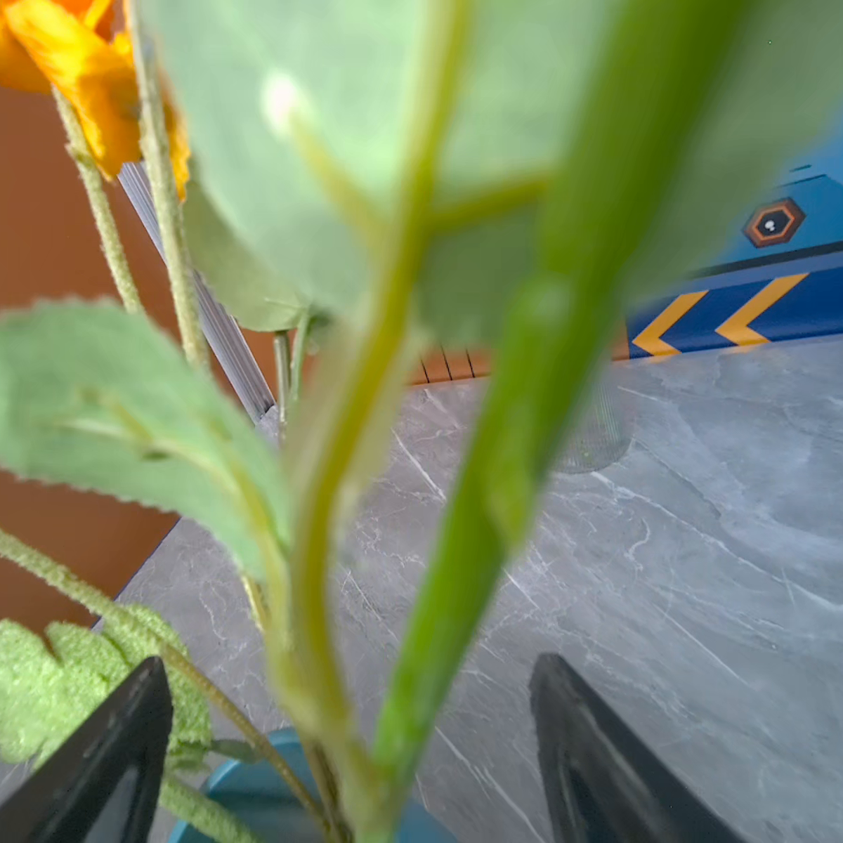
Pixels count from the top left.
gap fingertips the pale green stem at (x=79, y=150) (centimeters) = 13.2
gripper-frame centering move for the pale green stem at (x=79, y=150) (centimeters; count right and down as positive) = [-6.6, -8.8]
